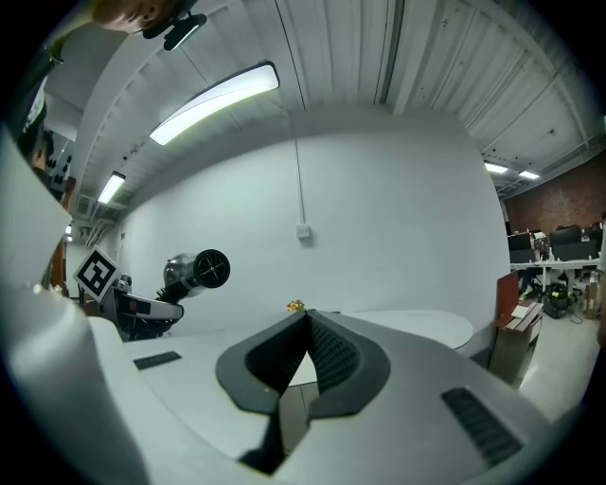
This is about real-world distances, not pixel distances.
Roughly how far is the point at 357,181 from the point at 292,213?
52.4 centimetres

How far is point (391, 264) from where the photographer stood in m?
0.849

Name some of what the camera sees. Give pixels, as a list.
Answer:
- hair dryer (199, 269)

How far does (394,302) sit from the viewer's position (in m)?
0.817

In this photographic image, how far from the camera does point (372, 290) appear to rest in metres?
0.852

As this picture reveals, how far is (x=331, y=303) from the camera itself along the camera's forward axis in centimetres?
88.6

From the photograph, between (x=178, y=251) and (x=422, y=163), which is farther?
(x=178, y=251)

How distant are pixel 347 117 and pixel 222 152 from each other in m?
1.252

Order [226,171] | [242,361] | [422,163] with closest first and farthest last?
1. [242,361]
2. [422,163]
3. [226,171]

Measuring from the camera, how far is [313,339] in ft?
0.306

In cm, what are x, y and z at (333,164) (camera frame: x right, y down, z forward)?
(22.0, -58.2, 99.3)

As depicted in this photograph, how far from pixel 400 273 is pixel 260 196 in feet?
3.745

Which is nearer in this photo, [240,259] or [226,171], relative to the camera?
[240,259]

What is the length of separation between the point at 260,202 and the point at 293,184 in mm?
281

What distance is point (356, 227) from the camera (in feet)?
3.002

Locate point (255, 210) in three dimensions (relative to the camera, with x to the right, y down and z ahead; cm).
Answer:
(-37.9, -23.6, 105.4)

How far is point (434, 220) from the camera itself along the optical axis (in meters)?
0.822

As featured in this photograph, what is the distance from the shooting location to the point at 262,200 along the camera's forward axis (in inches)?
41.45
